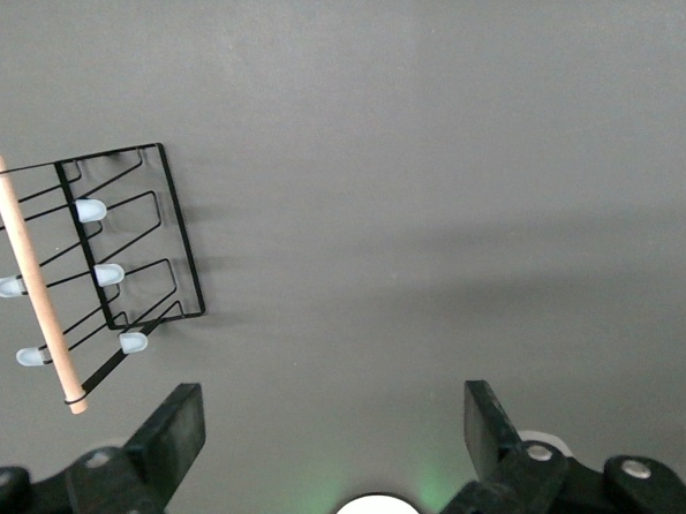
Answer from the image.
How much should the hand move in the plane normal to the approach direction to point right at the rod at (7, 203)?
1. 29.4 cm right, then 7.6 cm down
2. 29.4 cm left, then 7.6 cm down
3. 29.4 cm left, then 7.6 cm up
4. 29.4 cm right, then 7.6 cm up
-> 3.
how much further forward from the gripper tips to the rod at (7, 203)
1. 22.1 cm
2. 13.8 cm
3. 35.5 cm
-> 1.
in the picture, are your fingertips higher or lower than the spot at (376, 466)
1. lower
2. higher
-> 2.
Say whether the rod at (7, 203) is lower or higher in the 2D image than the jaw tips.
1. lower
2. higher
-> 2.
